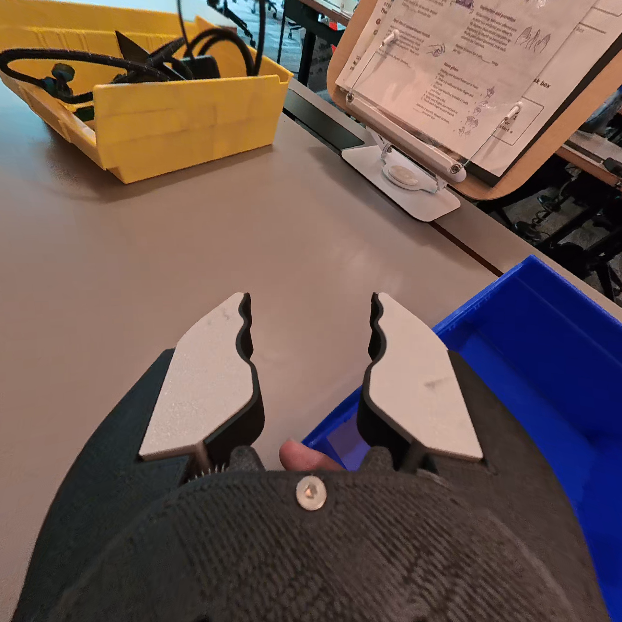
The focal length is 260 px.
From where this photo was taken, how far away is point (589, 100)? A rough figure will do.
approximately 0.29 m

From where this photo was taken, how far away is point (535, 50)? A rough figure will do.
approximately 0.30 m

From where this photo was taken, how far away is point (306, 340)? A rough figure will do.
approximately 0.27 m

